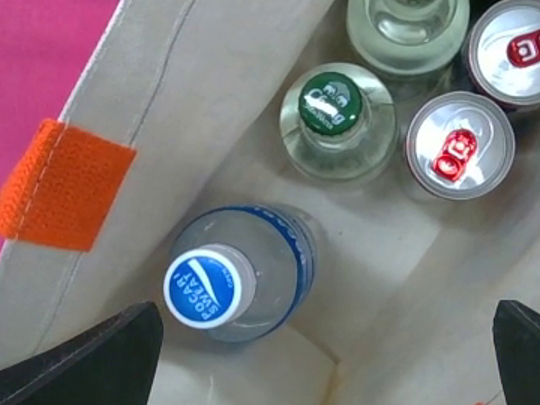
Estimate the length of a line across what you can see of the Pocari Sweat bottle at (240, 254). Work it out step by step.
True size: about 5.9 cm
Edge pixels: (240, 206), (240, 341)
Apparent size = 341 - 206 = 135 px
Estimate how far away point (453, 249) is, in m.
0.374
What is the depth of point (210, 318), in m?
0.215
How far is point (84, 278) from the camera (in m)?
0.214
